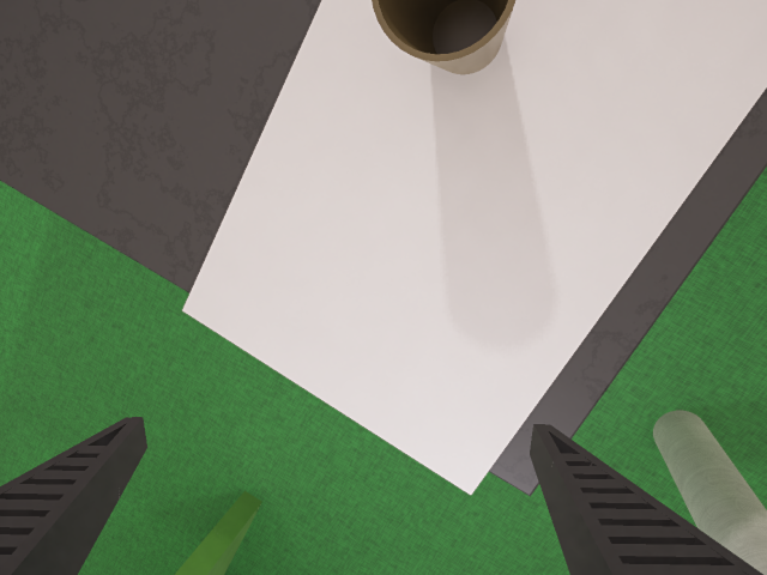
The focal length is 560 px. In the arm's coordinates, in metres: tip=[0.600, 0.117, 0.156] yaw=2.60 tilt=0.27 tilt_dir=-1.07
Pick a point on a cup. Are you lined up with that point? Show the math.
Cup: at (446, 30)
Going straight down, the gripper lands at: (444, 276)
Gap right in the image ~ -0.004 m
Gap up in the image ~ 0.154 m
Image right, in the arm's axes = (cos(yaw), sin(yaw)) = (cos(2.60), sin(2.60)) = (-0.857, 0.516)
Image up, in the arm's axes = (-sin(yaw), cos(yaw)) = (-0.516, -0.857)
Move = gap right * image right + gap up * image up = -0.004 * (-0.857, 0.516) + 0.154 * (-0.516, -0.857) = (-0.076, -0.134) m
Goal = tip + move = (0.600, 0.117) + (-0.076, -0.134) = (0.524, -0.017) m
Distance to move = sqrt((-0.076)**2 + (-0.134)**2) = 0.154 m
Lined up (within 0.02 m)? 0.154 >= 0.02, so no
